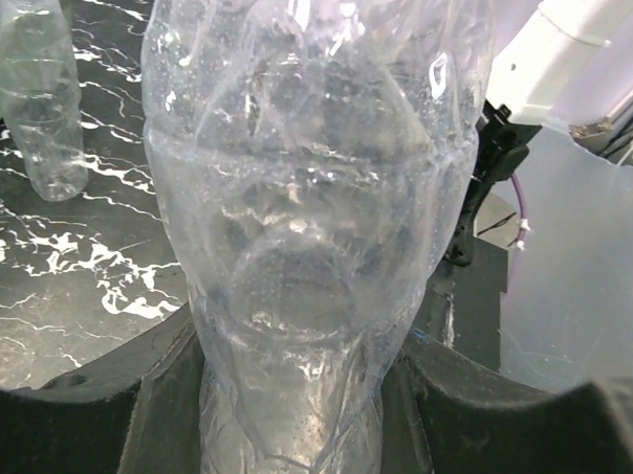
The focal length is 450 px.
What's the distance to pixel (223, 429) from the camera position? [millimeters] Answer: 92 millimeters
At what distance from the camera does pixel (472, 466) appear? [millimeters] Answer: 58 millimeters
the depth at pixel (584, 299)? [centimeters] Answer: 53.4 centimeters
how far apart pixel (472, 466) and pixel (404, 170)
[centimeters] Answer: 4.2 centimeters
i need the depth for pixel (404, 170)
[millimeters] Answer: 71 millimeters
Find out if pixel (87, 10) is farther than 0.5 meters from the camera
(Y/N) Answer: Y
